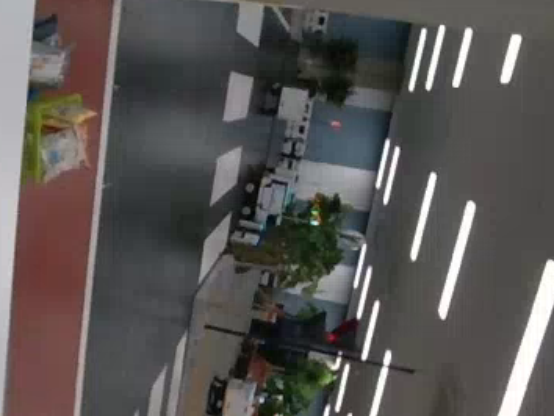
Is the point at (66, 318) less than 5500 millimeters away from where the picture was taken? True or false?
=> true
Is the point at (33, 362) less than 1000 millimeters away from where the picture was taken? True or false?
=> false
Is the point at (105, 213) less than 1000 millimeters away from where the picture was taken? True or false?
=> false
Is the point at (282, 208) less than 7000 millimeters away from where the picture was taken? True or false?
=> false
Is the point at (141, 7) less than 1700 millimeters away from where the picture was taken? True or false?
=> false
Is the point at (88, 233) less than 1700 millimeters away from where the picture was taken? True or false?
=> false
